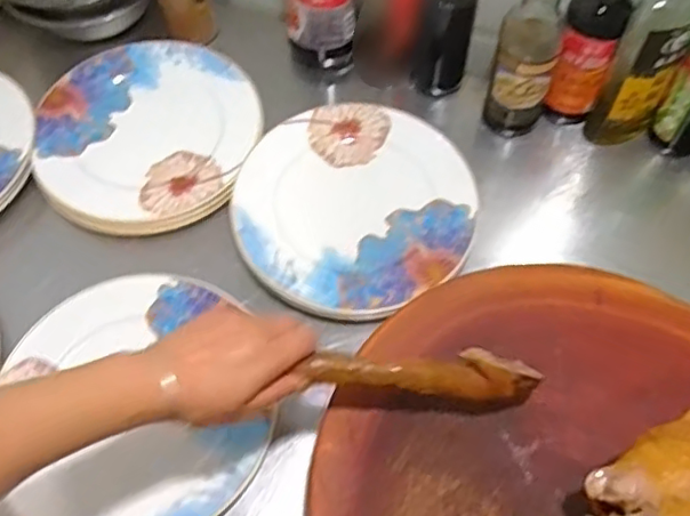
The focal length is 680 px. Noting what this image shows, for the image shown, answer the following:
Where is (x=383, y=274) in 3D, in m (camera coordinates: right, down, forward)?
(0.039, 0.017, 0.682)

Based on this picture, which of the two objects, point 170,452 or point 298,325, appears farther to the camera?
point 170,452

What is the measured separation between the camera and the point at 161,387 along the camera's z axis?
430 millimetres

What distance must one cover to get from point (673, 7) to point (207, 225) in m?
0.514

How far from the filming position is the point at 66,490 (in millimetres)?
583

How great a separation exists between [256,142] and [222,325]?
0.321m

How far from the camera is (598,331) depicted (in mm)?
583

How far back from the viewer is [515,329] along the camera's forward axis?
1.954 feet

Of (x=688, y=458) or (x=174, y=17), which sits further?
(x=174, y=17)

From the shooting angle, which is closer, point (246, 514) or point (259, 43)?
point (246, 514)

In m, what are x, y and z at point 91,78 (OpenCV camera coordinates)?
(-0.301, -0.214, 0.804)

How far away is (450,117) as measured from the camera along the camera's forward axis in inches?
36.42

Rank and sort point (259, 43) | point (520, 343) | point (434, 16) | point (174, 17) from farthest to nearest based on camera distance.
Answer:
point (259, 43) → point (174, 17) → point (434, 16) → point (520, 343)

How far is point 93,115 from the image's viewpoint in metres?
0.786

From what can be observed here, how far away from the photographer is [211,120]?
773mm

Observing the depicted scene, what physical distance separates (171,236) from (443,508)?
1.346ft

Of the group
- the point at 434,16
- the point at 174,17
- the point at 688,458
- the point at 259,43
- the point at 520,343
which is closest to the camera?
the point at 688,458

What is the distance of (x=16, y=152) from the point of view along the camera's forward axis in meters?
0.749

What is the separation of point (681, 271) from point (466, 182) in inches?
15.17

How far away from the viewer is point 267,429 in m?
0.612

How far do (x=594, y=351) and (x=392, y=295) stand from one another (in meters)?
0.193

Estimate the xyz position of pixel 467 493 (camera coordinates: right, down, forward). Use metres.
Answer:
(0.096, 0.185, 0.528)

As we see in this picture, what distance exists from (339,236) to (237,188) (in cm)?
12.2
